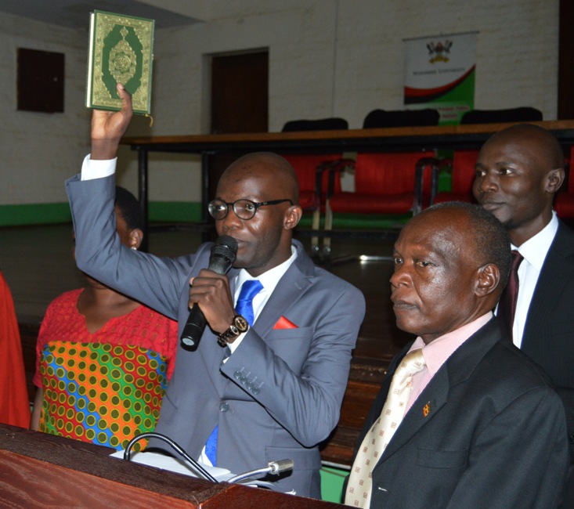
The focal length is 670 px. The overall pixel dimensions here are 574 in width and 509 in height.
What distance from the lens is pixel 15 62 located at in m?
9.27

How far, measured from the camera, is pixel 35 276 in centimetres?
438

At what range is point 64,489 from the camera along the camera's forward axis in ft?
2.38

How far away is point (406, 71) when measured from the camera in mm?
8320

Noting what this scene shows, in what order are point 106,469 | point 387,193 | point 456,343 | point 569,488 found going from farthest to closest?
point 387,193
point 569,488
point 456,343
point 106,469

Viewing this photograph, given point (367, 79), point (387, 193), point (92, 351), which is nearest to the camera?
point (92, 351)

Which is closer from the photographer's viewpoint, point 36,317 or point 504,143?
point 504,143

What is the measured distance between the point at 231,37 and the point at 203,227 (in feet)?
18.1

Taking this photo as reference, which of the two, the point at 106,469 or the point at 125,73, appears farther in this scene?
the point at 125,73

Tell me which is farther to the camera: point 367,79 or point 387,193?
point 367,79

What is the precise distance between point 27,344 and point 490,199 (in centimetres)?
208

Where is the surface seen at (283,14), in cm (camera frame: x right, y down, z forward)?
(-4, -328, 913)

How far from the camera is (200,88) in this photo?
32.4 feet

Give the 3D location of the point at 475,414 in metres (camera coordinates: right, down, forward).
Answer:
(0.32, 0.28, 1.15)

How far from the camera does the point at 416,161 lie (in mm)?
5027

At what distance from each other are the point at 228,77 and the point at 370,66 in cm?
231

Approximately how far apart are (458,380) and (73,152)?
9.85 m

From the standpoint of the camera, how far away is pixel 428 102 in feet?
26.9

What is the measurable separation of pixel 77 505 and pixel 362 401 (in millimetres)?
1745

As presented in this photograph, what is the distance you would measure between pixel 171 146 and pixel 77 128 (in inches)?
228

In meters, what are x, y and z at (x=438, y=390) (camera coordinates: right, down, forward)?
(0.28, 0.25, 1.21)

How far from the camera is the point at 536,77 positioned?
753cm

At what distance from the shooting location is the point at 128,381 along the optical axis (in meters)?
1.89
